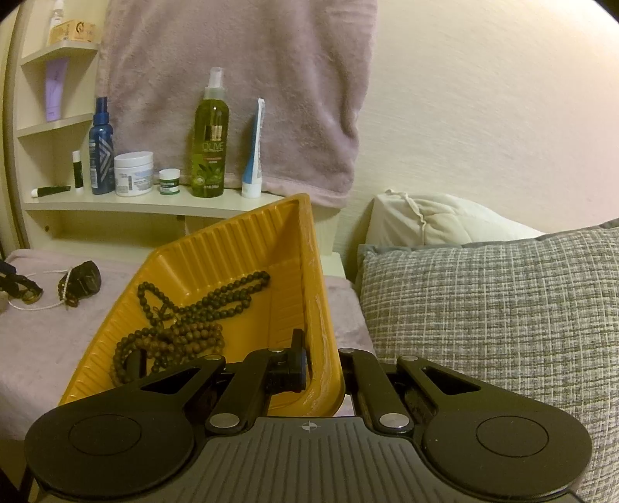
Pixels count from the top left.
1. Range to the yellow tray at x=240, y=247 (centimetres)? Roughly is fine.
32
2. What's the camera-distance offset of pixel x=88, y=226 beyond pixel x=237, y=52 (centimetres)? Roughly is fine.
12
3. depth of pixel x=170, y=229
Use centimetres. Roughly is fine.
44
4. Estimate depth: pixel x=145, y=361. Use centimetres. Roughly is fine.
21
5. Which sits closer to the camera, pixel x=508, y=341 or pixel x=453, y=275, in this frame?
pixel x=508, y=341
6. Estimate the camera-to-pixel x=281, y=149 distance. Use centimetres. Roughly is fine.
38
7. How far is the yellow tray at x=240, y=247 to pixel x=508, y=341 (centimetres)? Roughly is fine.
29
